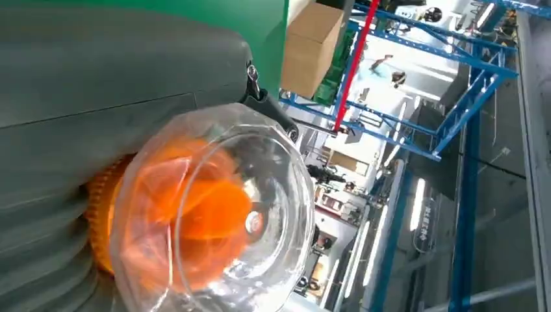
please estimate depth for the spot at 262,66 roughly 77.5 cm
